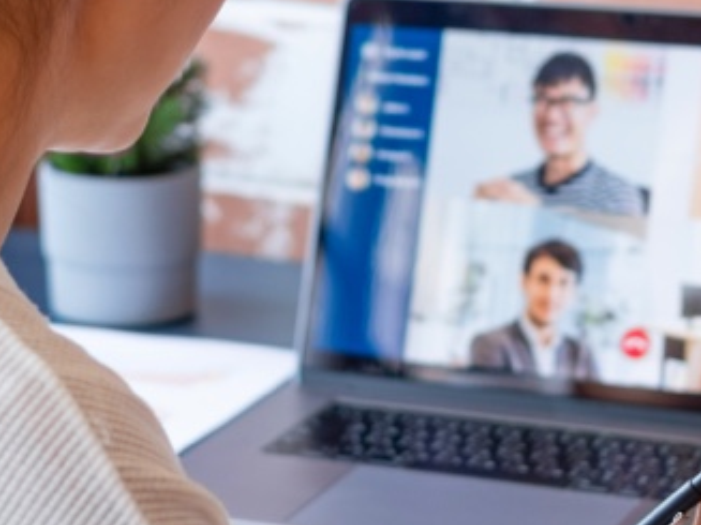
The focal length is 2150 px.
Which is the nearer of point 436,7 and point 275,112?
point 436,7

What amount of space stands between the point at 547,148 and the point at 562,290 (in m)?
0.09

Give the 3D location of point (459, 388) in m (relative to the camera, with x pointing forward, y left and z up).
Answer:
(1.36, -0.07, -0.08)

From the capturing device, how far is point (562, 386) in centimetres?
134

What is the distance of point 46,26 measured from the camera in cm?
88

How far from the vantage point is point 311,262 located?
1395 millimetres

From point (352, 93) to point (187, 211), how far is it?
168 mm

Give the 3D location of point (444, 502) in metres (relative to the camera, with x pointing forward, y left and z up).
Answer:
(1.19, -0.05, -0.13)

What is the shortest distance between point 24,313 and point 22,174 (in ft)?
0.39

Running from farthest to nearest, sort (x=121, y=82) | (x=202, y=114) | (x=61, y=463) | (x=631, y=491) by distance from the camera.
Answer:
1. (x=202, y=114)
2. (x=631, y=491)
3. (x=121, y=82)
4. (x=61, y=463)

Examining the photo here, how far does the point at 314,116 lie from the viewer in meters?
1.70

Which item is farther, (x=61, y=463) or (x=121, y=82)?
(x=121, y=82)

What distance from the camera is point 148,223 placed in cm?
149

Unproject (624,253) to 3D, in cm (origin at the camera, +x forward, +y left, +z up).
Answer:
(134, -17, 1)

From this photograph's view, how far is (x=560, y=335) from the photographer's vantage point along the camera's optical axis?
4.42 ft

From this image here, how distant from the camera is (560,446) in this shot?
1.27 metres

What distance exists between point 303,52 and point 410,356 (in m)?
0.40

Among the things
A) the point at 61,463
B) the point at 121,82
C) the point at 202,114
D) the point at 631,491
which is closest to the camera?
the point at 61,463

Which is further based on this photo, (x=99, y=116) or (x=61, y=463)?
(x=99, y=116)

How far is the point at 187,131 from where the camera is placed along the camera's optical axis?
5.07ft

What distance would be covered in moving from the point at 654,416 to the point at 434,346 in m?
0.15

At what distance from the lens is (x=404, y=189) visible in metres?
1.39

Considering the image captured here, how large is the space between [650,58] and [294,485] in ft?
1.20
